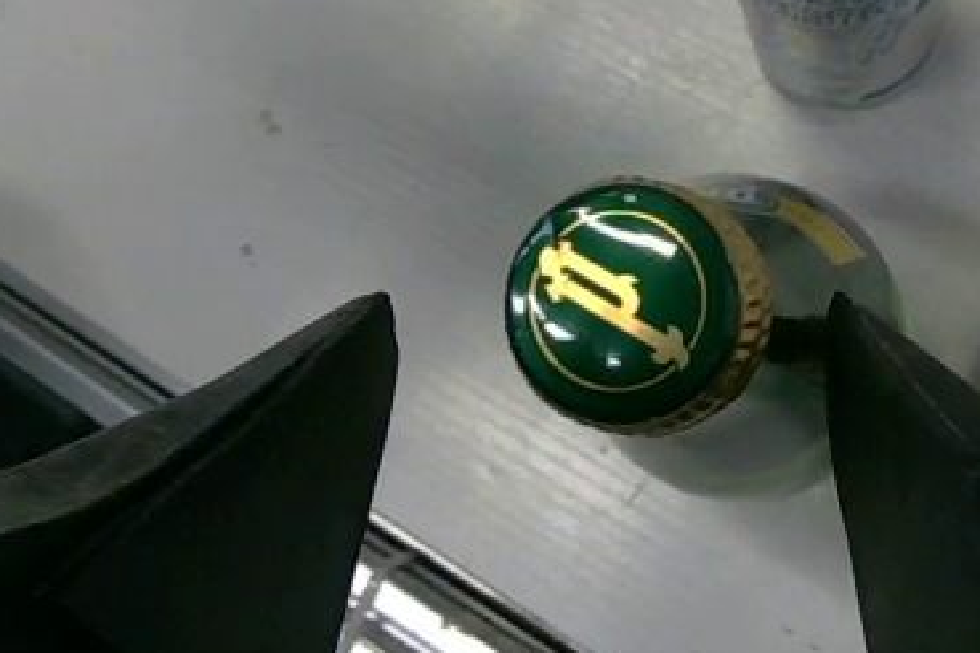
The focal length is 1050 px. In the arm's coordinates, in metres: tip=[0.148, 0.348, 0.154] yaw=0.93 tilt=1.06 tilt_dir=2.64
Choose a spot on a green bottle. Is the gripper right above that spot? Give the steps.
Green bottle: pixel (665, 303)
Going straight down, the gripper lands at: (605, 329)
Offset right in the image ≈ 0.018 m
Offset up in the image ≈ 0.001 m
Image right, in the arm's axes = (cos(yaw), sin(yaw)) = (cos(0.93), sin(0.93)) = (0.598, 0.802)
Image up, in the arm's axes = (-sin(yaw), cos(yaw)) = (-0.802, 0.598)
Move = offset right * image right + offset up * image up = 0.018 * (0.598, 0.802) + 0.001 * (-0.802, 0.598) = (0.010, 0.015) m
Goal = tip + move = (0.148, 0.348) + (0.010, 0.015) = (0.158, 0.363) m
Distance to move = sqrt(0.010^2 + 0.015^2) = 0.018 m
Lined up (within 0.02 m)? 0.018 < 0.02, so yes
